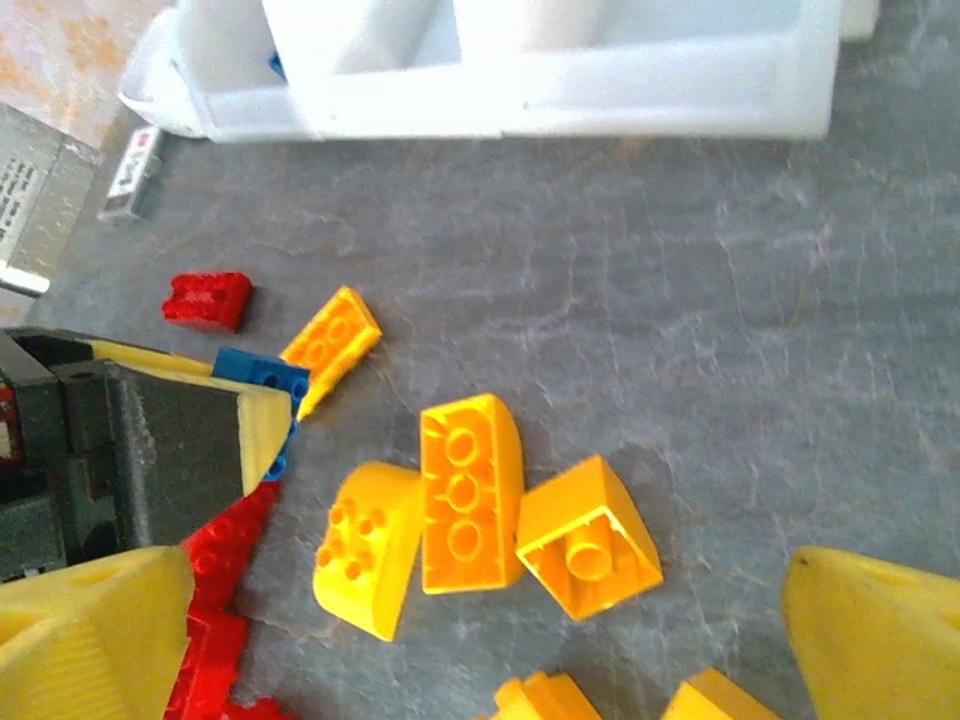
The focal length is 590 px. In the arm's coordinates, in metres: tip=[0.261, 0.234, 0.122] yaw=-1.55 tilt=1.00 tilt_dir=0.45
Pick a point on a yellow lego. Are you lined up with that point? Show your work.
Yellow lego: at (585, 543)
Going straight down, the gripper lands at: (678, 592)
Offset right in the image ≈ -0.019 m
Offset up in the image ≈ 0.012 m
Image right, in the arm's axes = (cos(yaw), sin(yaw)) = (cos(-1.55), sin(-1.55)) = (0.021, -1.000)
Image up, in the arm's axes = (-sin(yaw), cos(yaw)) = (1.000, 0.021)
Move = offset right · image right + offset up · image up = -0.019 · (0.021, -1.000) + 0.012 · (1.000, 0.021) = (0.012, 0.019) m
New position = tip + move = (0.261, 0.234) + (0.012, 0.019) = (0.273, 0.253) m
Length of the move = √(0.012² + 0.019²) = 0.022 m
Lined up (within 0.02 m)? 0.022 ≥ 0.02, so no
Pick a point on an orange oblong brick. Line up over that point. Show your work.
Orange oblong brick: at (341, 330)
Going straight down, the gripper lands at: (678, 592)
Offset right in the image ≈ -0.140 m
Offset up in the image ≈ 0.117 m
Image right, in the arm's axes = (cos(yaw), sin(yaw)) = (cos(-1.55), sin(-1.55)) = (0.021, -1.000)
Image up, in the arm's axes = (-sin(yaw), cos(yaw)) = (1.000, 0.021)
Move = offset right · image right + offset up · image up = -0.140 · (0.021, -1.000) + 0.117 · (1.000, 0.021) = (0.114, 0.142) m
New position = tip + move = (0.261, 0.234) + (0.114, 0.142) = (0.375, 0.376) m
Length of the move = √(0.114² + 0.142²) = 0.182 m
Already lined up (within 0.02 m)? 0.182 ≥ 0.02, so no
